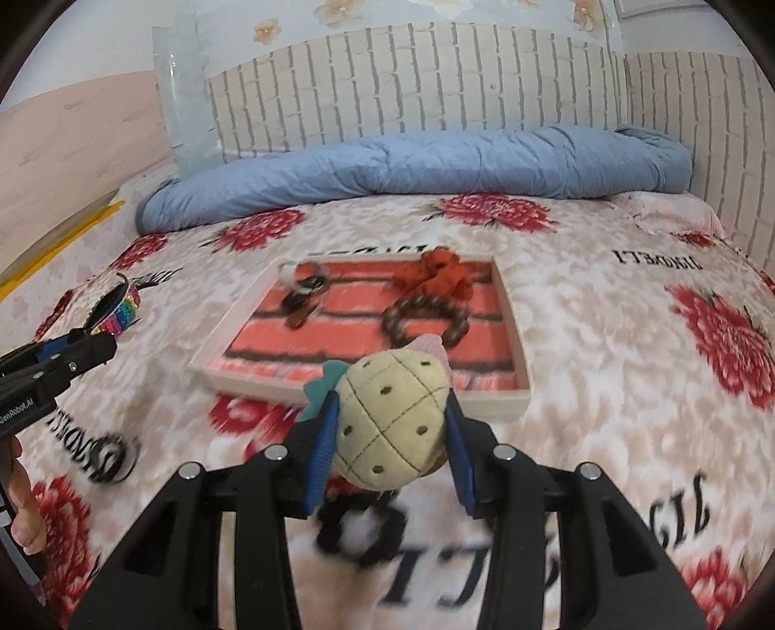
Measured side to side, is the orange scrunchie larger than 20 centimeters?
no
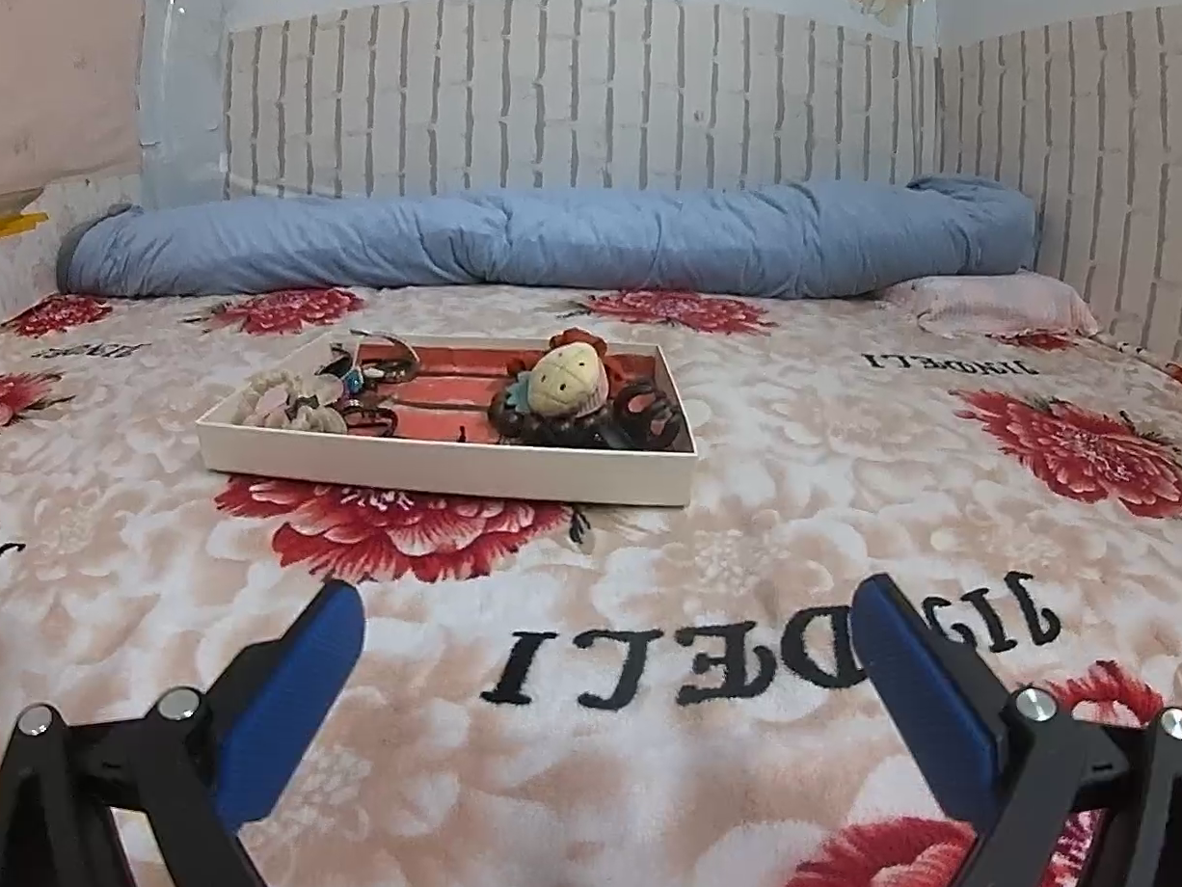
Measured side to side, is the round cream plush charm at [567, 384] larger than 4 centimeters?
yes
